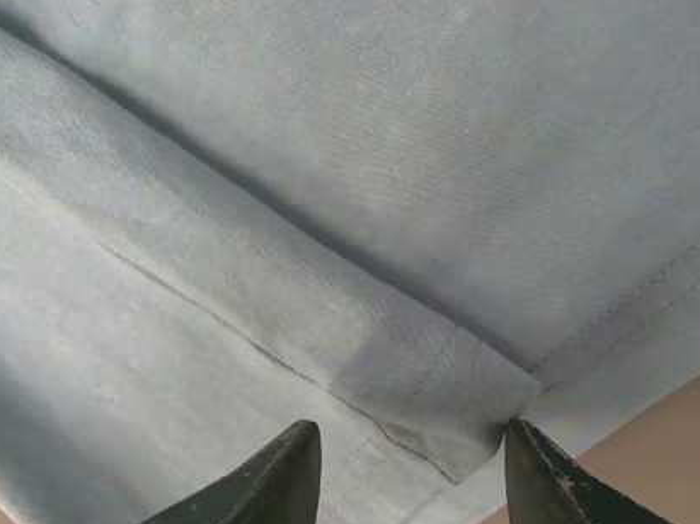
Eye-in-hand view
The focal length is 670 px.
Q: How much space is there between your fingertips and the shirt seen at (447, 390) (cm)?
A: Approx. 1.5 centimetres.
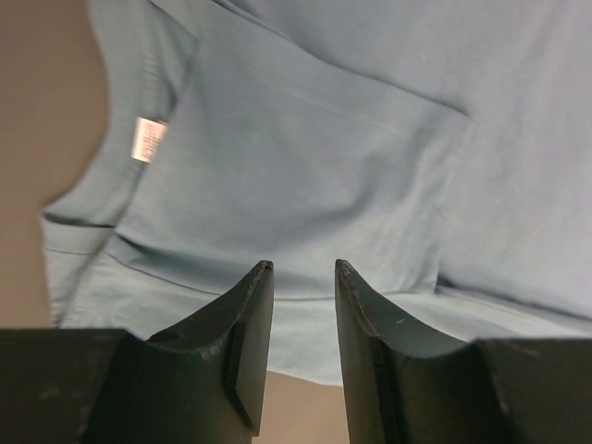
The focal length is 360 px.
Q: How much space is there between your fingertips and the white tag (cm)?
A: Approx. 13.4 centimetres.
